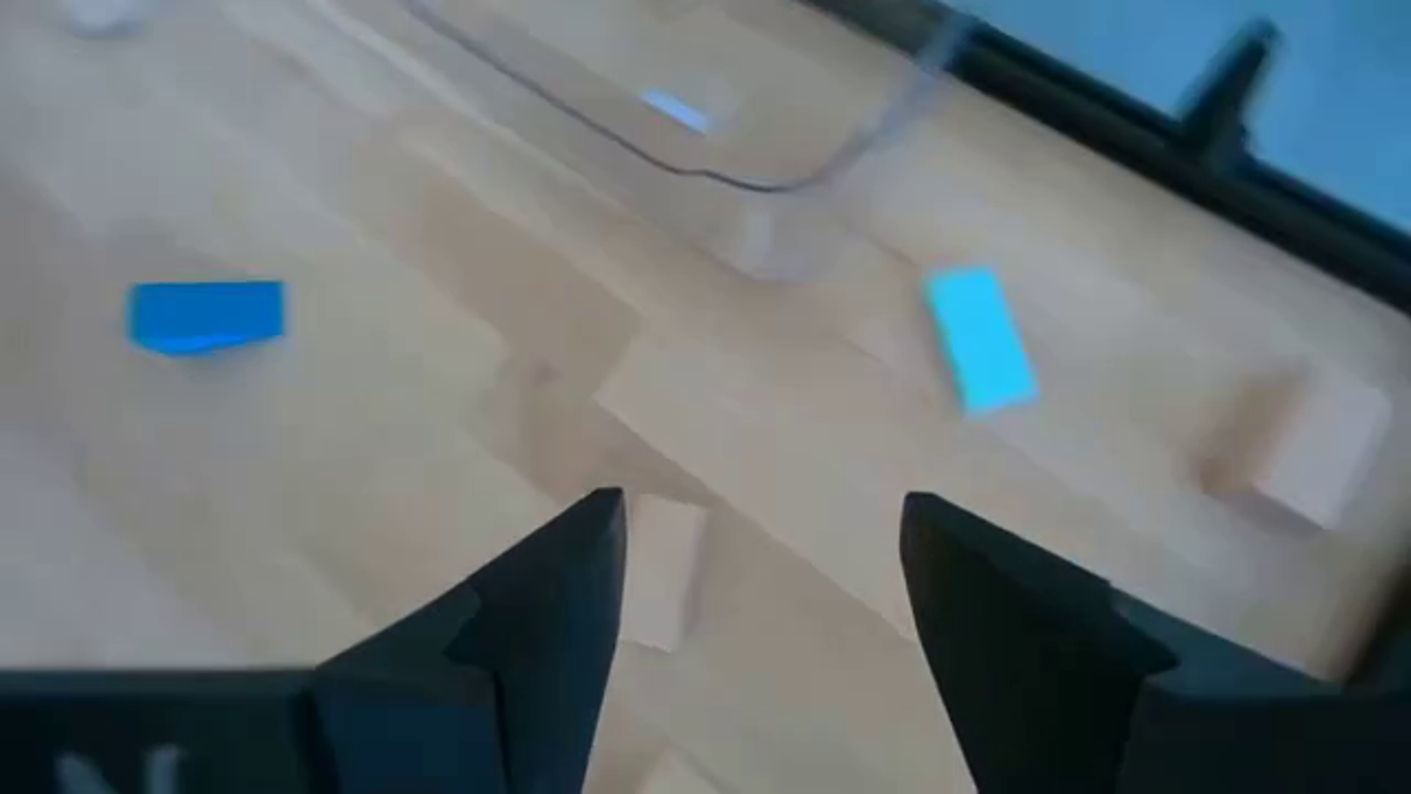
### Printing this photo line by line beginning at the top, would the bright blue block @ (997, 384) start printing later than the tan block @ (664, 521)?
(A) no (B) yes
(A)

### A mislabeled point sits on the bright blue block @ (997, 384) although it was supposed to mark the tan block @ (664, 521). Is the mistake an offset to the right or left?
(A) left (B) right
(B)

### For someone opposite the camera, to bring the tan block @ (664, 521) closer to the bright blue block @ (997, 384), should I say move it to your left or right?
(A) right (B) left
(B)

